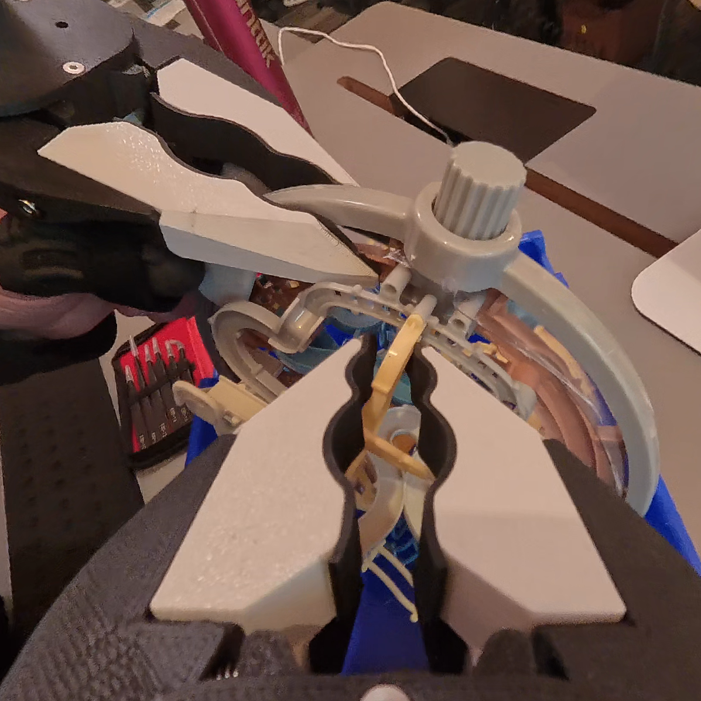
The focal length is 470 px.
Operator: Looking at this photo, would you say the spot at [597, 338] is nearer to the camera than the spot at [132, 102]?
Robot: yes
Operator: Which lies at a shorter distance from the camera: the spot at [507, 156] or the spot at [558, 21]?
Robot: the spot at [507, 156]
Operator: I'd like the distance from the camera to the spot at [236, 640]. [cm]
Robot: 6.0 cm
